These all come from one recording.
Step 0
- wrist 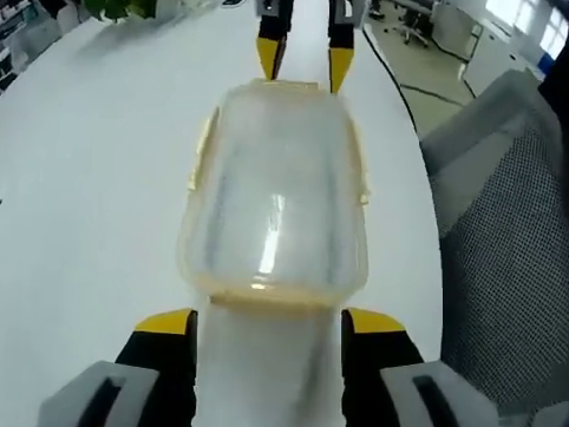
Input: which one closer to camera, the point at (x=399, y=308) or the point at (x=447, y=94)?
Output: point at (x=399, y=308)
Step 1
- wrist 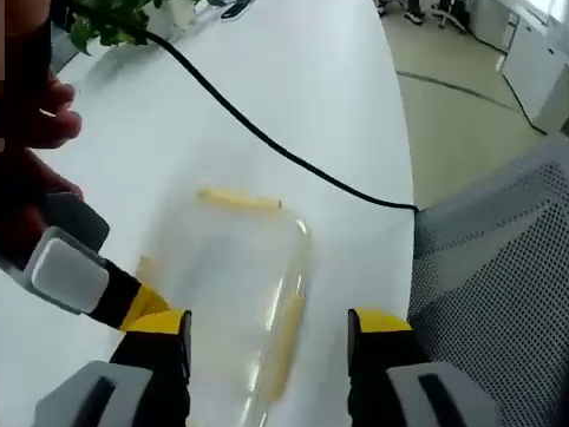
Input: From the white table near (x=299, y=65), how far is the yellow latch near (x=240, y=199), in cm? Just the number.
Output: 25.6
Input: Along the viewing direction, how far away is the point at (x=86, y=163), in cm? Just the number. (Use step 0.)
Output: 23.5
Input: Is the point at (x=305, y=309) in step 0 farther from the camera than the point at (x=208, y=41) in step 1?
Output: no
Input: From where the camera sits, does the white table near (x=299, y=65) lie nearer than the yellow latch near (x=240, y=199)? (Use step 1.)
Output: no
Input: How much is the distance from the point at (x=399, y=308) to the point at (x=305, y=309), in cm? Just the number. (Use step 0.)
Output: 8.5
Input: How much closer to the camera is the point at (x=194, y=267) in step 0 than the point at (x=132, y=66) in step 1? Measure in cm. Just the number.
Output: 25.0
